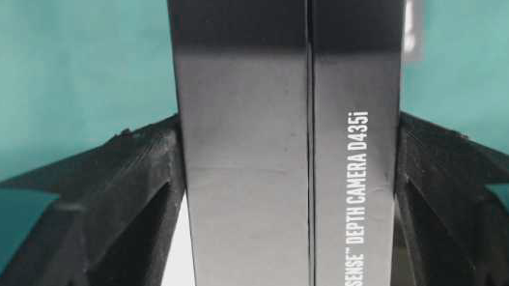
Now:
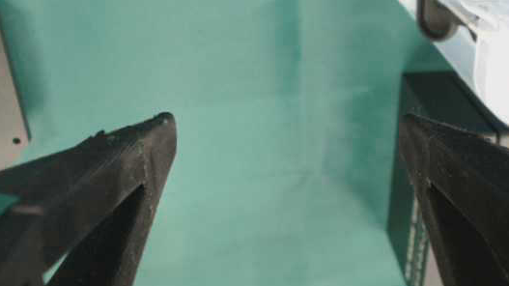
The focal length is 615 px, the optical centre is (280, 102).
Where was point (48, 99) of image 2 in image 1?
out of view
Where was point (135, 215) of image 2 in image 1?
on the gripper
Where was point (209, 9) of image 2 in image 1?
out of view
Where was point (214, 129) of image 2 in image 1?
out of view
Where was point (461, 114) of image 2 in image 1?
out of view
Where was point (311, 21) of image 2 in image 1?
out of view
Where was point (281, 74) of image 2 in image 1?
out of view
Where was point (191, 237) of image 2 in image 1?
out of view
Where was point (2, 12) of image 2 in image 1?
out of view
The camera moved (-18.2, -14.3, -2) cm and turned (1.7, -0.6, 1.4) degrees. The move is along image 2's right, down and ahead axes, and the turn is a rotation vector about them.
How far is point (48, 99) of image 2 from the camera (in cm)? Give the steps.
Match in image 1: out of view, so can't triangulate
Estimated depth ~ 40.2 cm
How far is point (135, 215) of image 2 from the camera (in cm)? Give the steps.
Match in image 1: it moves with the camera, so can't triangulate
Estimated depth ~ 13.9 cm
